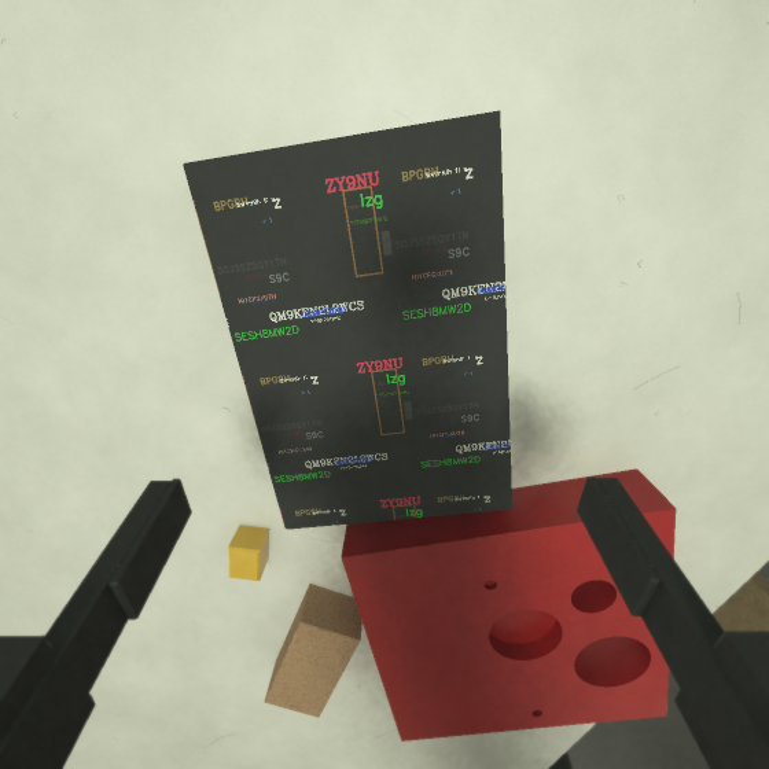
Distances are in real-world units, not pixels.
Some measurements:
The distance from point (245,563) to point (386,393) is 151 mm.
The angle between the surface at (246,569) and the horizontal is 0 degrees.
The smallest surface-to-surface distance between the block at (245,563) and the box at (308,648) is 36 mm.
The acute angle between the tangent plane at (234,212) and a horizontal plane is 0 degrees.
